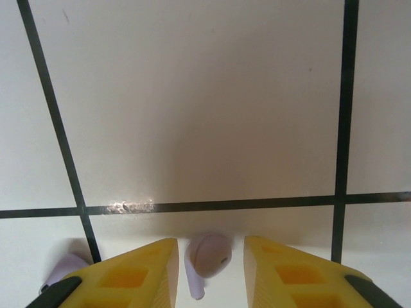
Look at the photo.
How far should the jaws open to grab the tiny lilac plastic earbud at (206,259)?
0.6 inches
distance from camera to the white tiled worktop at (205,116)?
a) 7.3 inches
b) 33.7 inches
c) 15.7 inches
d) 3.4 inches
d
